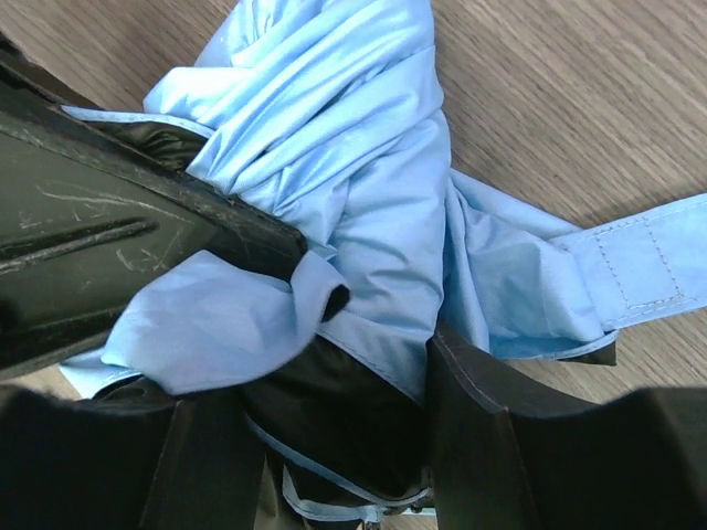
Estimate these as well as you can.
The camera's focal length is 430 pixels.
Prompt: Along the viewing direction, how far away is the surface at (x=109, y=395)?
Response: 7 centimeters

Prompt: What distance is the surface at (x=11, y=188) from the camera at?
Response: 8 centimeters

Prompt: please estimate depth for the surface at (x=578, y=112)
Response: 13 centimeters

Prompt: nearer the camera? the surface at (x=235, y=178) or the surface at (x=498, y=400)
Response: the surface at (x=498, y=400)

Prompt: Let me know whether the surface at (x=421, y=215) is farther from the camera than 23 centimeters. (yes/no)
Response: no

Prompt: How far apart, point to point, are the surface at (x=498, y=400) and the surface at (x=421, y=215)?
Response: 5 centimeters

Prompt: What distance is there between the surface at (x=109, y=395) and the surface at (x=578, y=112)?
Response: 14 centimeters

